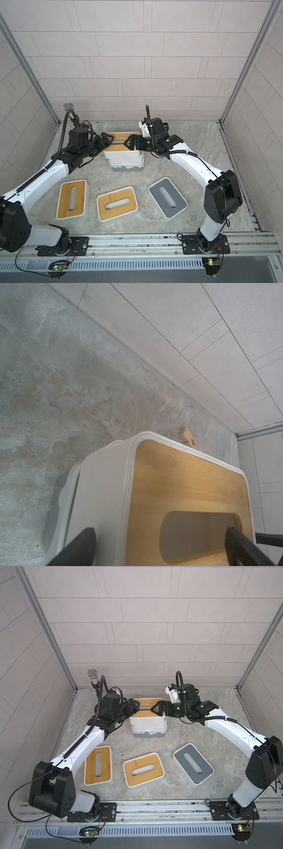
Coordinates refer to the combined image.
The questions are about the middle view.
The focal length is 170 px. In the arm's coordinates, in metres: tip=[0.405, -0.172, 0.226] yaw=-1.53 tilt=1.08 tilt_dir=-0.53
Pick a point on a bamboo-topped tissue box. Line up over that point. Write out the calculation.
Bamboo-topped tissue box: pixel (188, 478)
Where the gripper would land: (151, 530)
Error right in the image ≈ 0.034 m
Error up in the image ≈ 0.033 m
Image right, in the arm's axes = (cos(yaw), sin(yaw)) = (cos(-1.53), sin(-1.53)) = (0.041, -0.999)
Image up, in the arm's axes = (-sin(yaw), cos(yaw)) = (0.999, 0.041)
Move = error right × image right + error up × image up = 0.034 × (0.041, -0.999) + 0.033 × (0.999, 0.041) = (0.034, -0.033) m
Goal = tip + move = (0.405, -0.172) + (0.034, -0.033) = (0.439, -0.205) m
Length of the move = √(0.034² + (-0.033)²) = 0.047 m
Lined up already (within 0.02 m)? 0.047 ≥ 0.02, so no
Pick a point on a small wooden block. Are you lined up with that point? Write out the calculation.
Small wooden block: pixel (187, 436)
Where the gripper would land: (151, 530)
Error right in the image ≈ 0.289 m
Error up in the image ≈ 0.188 m
Image right, in the arm's axes = (cos(yaw), sin(yaw)) = (cos(-1.53), sin(-1.53)) = (0.041, -0.999)
Image up, in the arm's axes = (-sin(yaw), cos(yaw)) = (0.999, 0.041)
Move = error right × image right + error up × image up = 0.289 × (0.041, -0.999) + 0.188 × (0.999, 0.041) = (0.200, -0.281) m
Goal = tip + move = (0.405, -0.172) + (0.200, -0.281) = (0.605, -0.453) m
Length of the move = √(0.200² + (-0.281)²) = 0.345 m
Lined up (within 0.02 m)? 0.345 ≥ 0.02, so no
